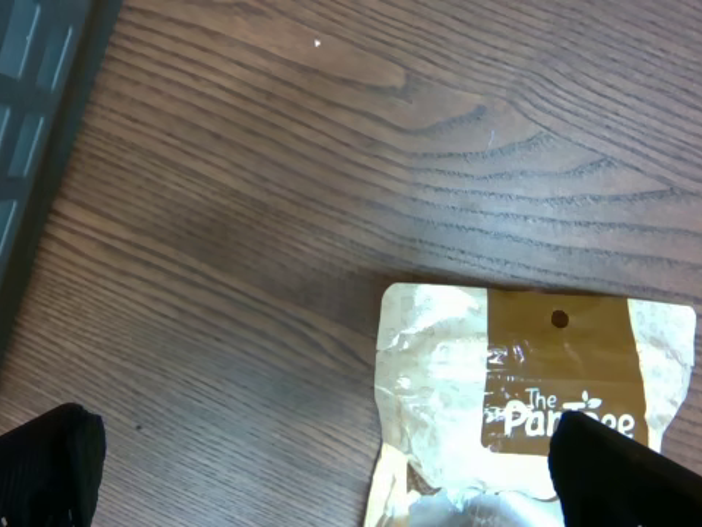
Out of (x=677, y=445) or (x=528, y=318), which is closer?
(x=528, y=318)

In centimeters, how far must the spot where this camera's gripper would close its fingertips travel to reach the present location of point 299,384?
15.0

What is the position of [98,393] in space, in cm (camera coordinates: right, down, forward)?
(-13.5, 6.9, 24.3)

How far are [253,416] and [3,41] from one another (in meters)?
0.190

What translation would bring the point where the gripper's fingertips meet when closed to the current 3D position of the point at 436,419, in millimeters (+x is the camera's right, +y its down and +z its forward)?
(42, 30, 102)

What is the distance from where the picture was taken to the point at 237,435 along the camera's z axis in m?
0.244

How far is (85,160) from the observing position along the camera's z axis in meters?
0.230

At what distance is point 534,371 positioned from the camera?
0.642 ft

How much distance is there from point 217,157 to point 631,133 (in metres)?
0.194

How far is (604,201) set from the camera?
0.748 feet

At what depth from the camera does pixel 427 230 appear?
23.1 centimetres

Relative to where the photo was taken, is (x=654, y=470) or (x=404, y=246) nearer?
(x=654, y=470)

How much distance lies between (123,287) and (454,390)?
16.8 cm

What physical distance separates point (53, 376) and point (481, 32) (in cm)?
27.6

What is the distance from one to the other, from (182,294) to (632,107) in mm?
231

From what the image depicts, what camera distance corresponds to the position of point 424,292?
220mm

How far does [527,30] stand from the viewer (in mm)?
220

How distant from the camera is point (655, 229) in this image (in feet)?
0.752

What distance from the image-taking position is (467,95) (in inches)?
8.81

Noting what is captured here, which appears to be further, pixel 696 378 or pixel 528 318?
pixel 696 378

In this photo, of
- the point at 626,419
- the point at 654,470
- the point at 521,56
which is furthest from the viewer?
the point at 521,56

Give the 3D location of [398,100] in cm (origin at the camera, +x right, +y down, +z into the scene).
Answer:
(2.2, -7.6, 22.4)

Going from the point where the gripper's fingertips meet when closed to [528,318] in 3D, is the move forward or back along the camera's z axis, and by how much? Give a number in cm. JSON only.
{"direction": "forward", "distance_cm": 11.1}

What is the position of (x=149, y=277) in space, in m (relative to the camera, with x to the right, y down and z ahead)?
(-0.103, 0.007, 0.236)

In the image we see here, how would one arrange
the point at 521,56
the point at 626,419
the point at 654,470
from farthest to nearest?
the point at 521,56 > the point at 626,419 > the point at 654,470

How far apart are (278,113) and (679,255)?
0.200 meters

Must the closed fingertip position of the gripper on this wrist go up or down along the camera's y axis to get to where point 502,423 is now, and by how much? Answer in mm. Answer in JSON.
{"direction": "down", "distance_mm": 30}
